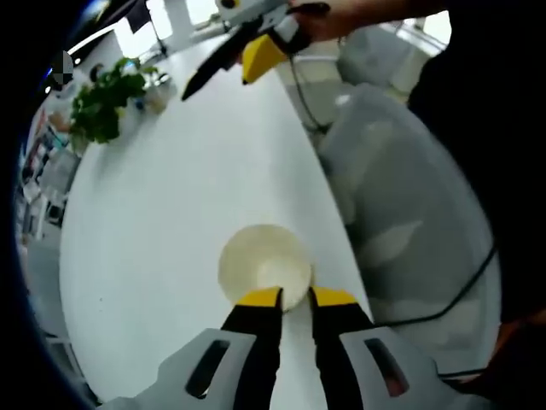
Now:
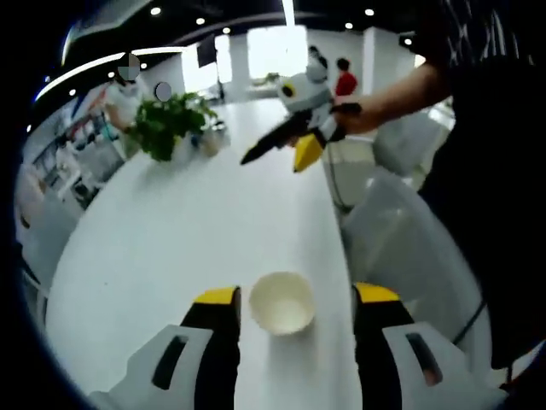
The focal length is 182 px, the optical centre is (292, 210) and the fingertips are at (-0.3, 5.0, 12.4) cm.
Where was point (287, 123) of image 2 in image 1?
[233, 38]
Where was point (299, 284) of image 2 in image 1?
[284, 238]
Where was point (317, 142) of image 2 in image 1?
[273, 43]
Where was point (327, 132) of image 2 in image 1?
[285, 32]
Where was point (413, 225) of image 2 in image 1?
[405, 141]
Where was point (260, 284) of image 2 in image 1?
[234, 242]
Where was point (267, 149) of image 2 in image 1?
[212, 73]
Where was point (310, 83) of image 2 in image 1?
out of view
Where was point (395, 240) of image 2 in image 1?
[385, 160]
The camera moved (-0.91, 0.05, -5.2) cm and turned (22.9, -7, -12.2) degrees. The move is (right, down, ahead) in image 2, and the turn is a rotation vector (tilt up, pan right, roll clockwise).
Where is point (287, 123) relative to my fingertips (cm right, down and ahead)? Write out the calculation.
Match in image 1: (233, 38)
Lens distortion: too large to triangulate
Depth by eye ≈ 28.2 cm
Right of the camera ≈ -0.7 cm
Down from the camera ≈ -14.6 cm
Offset = (right, down, depth) − fingertips = (-0.7, -14.6, 28.2) − (-0.3, 5.0, 12.4) = (-0.4, -19.6, 15.8) cm
Would closing now pinch that exact spot? no
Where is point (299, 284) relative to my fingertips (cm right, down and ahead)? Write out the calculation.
Match in image 1: (284, 238)
Lens distortion: too large to triangulate
Depth by eye ≈ 19.2 cm
Right of the camera ≈ 0.9 cm
Down from the camera ≈ 8.2 cm
Offset = (right, down, depth) − fingertips = (0.9, 8.2, 19.2) − (-0.3, 5.0, 12.4) = (1.2, 3.2, 6.8) cm
Would closing now pinch that exact spot? no
